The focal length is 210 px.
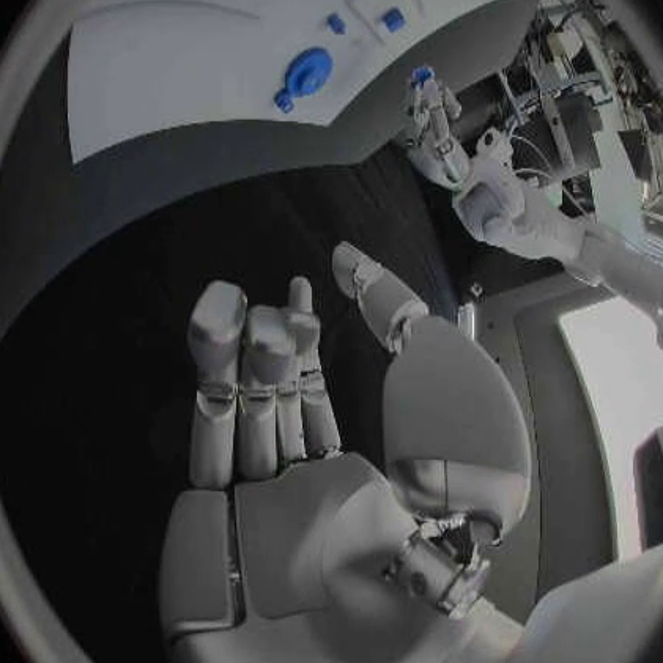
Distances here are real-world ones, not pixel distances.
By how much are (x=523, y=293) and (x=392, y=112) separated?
2801 millimetres

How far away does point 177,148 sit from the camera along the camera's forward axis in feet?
0.554

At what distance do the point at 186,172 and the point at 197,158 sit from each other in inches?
0.89

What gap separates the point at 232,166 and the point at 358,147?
44.4cm

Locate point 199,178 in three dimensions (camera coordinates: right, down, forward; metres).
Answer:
(-0.196, -0.179, 0.247)

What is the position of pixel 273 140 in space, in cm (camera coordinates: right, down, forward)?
(-10.0, -25.4, 29.3)

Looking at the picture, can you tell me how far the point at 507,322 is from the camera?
2.139 metres

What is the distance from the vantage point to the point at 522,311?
1.965 m

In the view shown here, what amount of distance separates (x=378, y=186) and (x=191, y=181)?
164.5 cm

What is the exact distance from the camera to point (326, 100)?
0.262m

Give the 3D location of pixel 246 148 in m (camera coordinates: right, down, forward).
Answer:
(-0.133, -0.224, 0.267)

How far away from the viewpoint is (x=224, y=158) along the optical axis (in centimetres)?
25.0

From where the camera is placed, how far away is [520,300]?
6.697 feet

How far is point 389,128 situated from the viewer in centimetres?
52.7

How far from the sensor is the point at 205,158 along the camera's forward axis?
0.220 meters

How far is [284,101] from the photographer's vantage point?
199 millimetres

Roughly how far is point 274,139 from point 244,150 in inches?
2.20

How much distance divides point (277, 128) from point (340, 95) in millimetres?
114
